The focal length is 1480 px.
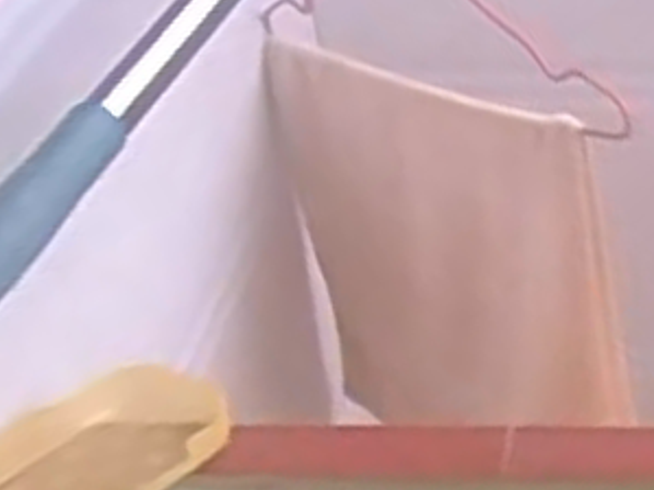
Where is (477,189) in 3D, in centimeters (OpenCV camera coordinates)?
(9.9, -3.7, 97.3)

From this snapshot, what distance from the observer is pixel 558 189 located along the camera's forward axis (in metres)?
0.91

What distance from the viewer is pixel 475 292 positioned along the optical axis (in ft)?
3.30

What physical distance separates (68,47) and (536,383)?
0.39 meters

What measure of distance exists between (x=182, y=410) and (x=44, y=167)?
6.89 inches

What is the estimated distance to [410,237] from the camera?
1.04 metres

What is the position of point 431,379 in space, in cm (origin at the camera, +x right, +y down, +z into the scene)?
(7.6, 9.6, 106.7)

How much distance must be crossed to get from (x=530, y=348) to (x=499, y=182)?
0.384 ft

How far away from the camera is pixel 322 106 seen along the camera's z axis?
1.09 meters

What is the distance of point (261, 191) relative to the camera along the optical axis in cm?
120.6

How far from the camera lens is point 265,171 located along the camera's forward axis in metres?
1.20

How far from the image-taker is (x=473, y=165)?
967 millimetres

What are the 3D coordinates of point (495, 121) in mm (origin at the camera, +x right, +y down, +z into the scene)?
(106, -78, 929)

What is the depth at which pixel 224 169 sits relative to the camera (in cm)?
115.1

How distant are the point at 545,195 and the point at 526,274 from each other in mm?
68

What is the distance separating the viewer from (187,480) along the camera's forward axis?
717mm
